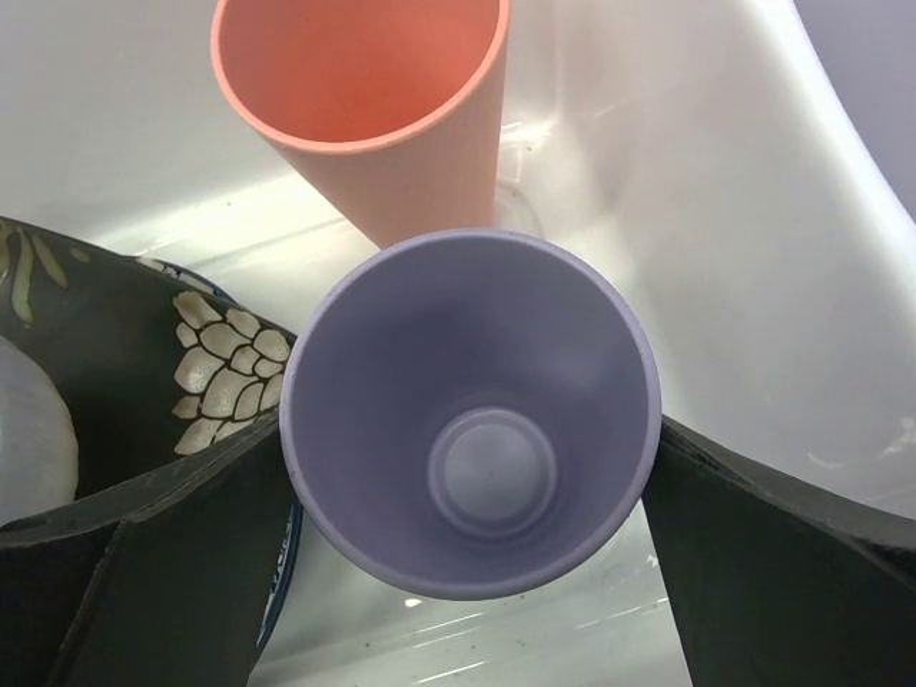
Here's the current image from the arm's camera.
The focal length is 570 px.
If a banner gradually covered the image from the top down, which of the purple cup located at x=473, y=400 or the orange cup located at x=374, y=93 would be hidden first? The orange cup.
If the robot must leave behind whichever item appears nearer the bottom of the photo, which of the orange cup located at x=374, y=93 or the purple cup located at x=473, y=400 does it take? The orange cup.
